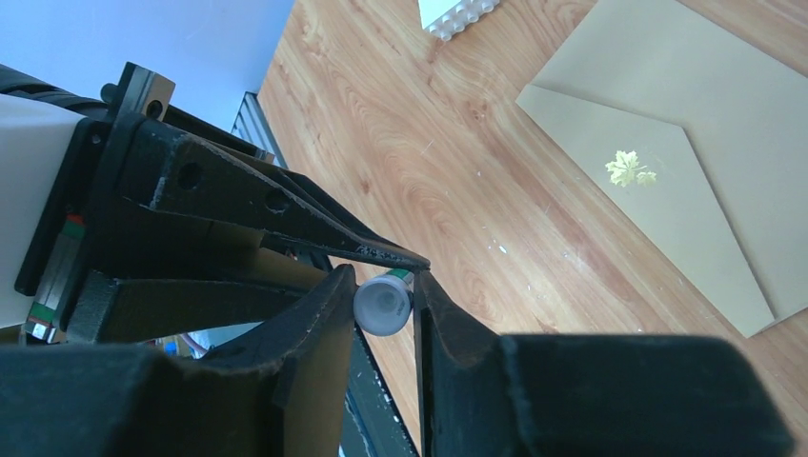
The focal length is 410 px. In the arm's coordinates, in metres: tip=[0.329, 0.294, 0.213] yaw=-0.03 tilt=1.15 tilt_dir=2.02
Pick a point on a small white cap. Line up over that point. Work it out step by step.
Small white cap: pixel (382, 307)
Where the gripper would land: (595, 264)
Error right in the picture ≈ 0.007 m (measured in the arm's xy plane; from this camera angle, the point appears left of the landing spot)
Error up in the picture ≈ -0.011 m
Picture right, in the arm's axes = (cos(yaw), sin(yaw)) = (cos(-0.03), sin(-0.03)) = (1.000, -0.030)
Picture up, in the arm's axes = (-sin(yaw), cos(yaw)) = (0.030, 1.000)
Move = error right × picture right + error up × picture up = 0.007 × (1.000, -0.030) + (-0.011) × (0.030, 1.000) = (0.007, -0.011) m
Target = tip + move = (0.329, 0.294) + (0.007, -0.011) = (0.336, 0.283) m
Distance to move = √(0.007² + (-0.011)²) = 0.013 m
Lined up to begin with (within 0.02 m)? 0.013 < 0.02, so yes
